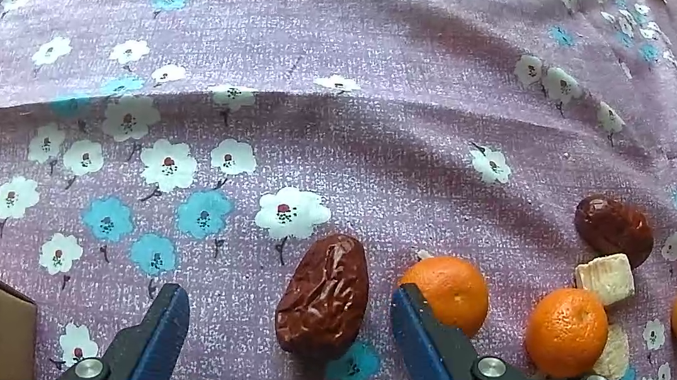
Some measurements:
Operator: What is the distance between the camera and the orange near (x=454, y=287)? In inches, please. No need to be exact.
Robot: 5 inches
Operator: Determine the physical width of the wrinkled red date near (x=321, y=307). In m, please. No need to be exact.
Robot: 0.03 meters
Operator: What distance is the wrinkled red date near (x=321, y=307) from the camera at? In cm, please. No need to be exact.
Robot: 11 centimeters
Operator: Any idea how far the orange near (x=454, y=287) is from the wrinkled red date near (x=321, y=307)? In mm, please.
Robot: 46 millimeters
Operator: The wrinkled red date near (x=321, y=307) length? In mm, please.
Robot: 43 millimeters
